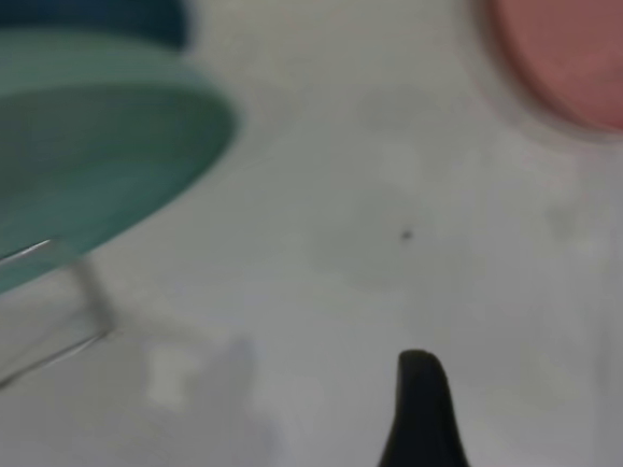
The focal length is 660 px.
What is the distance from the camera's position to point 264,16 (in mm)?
371

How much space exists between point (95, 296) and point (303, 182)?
125mm

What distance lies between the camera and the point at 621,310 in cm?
44.0

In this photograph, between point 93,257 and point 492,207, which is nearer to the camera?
point 93,257

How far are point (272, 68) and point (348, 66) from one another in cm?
4.7

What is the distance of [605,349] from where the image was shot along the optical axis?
0.430m

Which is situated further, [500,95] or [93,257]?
[500,95]

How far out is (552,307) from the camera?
1.373ft

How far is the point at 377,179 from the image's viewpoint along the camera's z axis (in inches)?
15.11

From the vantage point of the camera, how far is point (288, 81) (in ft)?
1.219

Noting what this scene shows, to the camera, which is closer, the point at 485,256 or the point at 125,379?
the point at 125,379

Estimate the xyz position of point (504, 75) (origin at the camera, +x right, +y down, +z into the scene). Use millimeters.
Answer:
(124, -102, 428)

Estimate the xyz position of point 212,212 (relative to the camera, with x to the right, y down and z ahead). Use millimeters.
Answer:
(-52, -11, 345)

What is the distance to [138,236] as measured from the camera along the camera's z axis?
0.330 m

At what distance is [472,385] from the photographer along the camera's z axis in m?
0.389

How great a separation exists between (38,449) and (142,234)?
0.109m

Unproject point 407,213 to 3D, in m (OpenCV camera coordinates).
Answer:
(0.057, -0.012, 0.388)

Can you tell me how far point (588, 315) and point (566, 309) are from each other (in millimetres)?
18

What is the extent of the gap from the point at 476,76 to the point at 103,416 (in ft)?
0.966

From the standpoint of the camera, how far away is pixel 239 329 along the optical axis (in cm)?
34.1

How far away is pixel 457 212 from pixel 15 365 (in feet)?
0.836
